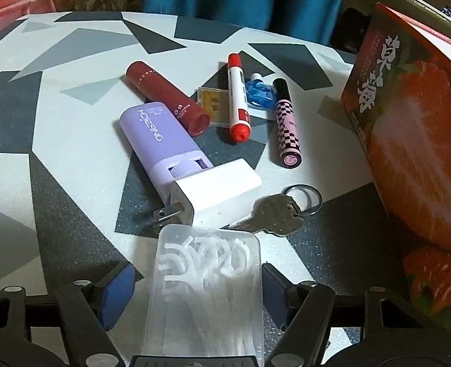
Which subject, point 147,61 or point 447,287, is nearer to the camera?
point 447,287

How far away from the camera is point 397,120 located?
23.1 cm

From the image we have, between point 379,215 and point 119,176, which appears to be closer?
point 119,176

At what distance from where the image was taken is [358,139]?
11.79 inches

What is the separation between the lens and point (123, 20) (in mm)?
410

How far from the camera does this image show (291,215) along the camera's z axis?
21.2cm

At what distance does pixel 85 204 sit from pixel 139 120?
71mm

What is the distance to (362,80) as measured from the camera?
29.6cm

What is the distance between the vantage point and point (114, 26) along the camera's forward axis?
39.0 cm

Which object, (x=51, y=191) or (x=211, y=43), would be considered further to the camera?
(x=211, y=43)

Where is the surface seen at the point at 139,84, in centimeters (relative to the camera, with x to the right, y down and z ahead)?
(-7.7, -8.9, 26.7)

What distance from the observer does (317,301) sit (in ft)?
0.29

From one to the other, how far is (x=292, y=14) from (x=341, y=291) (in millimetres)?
488

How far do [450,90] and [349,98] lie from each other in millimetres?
168

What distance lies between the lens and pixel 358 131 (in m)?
0.30

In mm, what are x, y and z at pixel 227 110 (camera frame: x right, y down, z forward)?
(3, -65, 277)

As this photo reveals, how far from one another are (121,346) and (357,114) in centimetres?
29.8

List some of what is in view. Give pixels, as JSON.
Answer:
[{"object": "ring", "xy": [315, 192]}, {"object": "clear floss-pick case", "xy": [207, 289]}]
